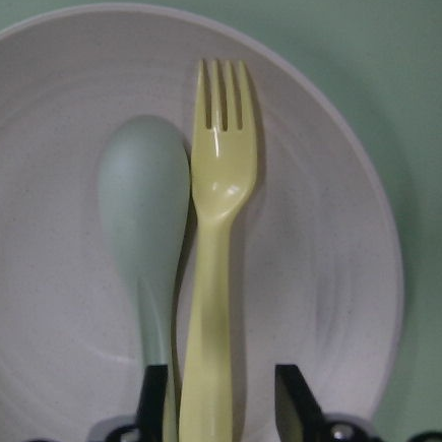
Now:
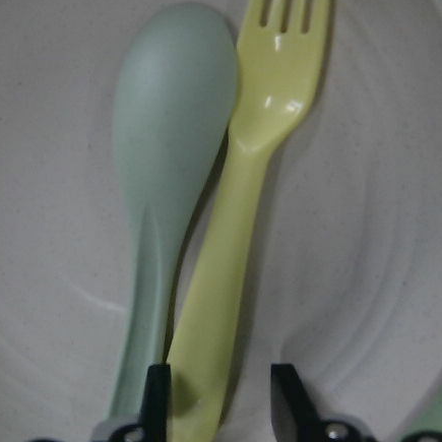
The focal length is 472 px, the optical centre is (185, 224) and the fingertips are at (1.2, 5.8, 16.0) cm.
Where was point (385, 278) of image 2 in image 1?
[335, 310]
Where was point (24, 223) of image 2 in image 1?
[42, 299]
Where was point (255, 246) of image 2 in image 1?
[232, 296]
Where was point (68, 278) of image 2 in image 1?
[83, 340]
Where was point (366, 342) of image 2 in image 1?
[328, 364]
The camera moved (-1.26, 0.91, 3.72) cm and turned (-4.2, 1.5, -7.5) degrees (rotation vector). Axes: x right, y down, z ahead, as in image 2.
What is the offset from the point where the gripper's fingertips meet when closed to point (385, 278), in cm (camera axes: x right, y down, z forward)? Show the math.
Same point in image 1: (335, 310)
Lens distortion: small
Corrected for the turn = (335, 310) rotated by (4.2, -1.5, 7.5) degrees = (310, 292)
Disparity in x = 310 - 385 = -75 px
Pixels from centre = 310 - 185 = 125 px
Depth = (focal length × move right - pixels from centre × move ahead) / disparity = (472 × (-1.26) - 125 × 3.72) / (-75) = (-594.72 - 465) / (-75) = -1059.72 / (-75) = 14.1 cm
Right of the camera = (x - centre x) × depth / focal length = (385 - 185) × 14.1 / 472 = 6.0 cm
Down from the camera = (y - centre y) × depth / focal length = (278 - 224) × 14.1 / 472 = 1.6 cm
Offset = (right, down, depth) - fingertips = (6.0, 1.6, 14.1) - (1.2, 5.8, 16.0) = (4.8, -4.2, -1.9) cm
If I closed now, would that point be between the fingertips? no
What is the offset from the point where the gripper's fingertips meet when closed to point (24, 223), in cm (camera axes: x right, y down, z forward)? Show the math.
Same point in image 1: (42, 299)
Lens distortion: small
Corrected for the turn = (42, 299) rotated by (4.2, -1.5, 7.5) degrees = (23, 244)
Disparity in y = 244 - 223 = 21 px
Pixels from centre = 244 - 224 = 20 px
Depth = (focal length × move down - pixels from centre × move ahead) / disparity = (472 × 0.91 - 20 × 3.72) / 21 = (429.52 - 74.4) / 21 = 355.12 / 21 = 16.9 cm
Right of the camera = (x - centre x) × depth / focal length = (24 - 185) × 16.9 / 472 = -5.8 cm
Down from the camera = (y - centre y) × depth / focal length = (223 - 224) × 16.9 / 472 = 0.0 cm
Offset = (right, down, depth) - fingertips = (-5.8, 0.0, 16.9) - (1.2, 5.8, 16.0) = (-7.0, -5.8, 0.9) cm
If I closed now, would that point be between the fingertips? no
